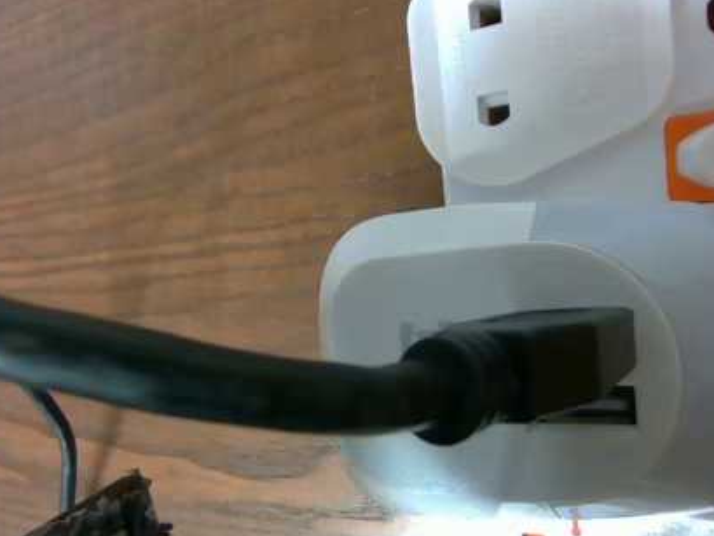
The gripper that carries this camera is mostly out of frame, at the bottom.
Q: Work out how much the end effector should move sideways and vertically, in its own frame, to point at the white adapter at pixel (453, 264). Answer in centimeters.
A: Right: 0.5 centimeters / up: 4.2 centimeters.
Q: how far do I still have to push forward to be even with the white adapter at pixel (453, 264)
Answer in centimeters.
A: 0.6 centimeters.
